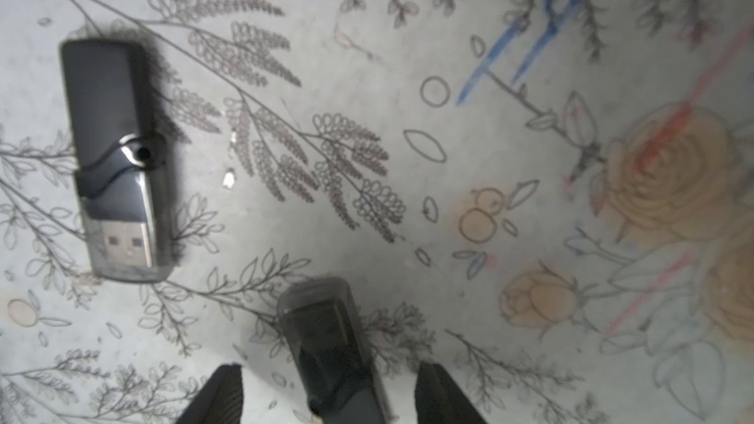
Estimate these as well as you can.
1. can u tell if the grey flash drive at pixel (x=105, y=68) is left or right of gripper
left
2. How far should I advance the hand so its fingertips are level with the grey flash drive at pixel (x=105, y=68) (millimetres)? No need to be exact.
14 mm
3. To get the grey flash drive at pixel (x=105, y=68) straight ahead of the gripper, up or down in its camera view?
up
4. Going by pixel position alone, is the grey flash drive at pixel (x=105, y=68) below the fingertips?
no
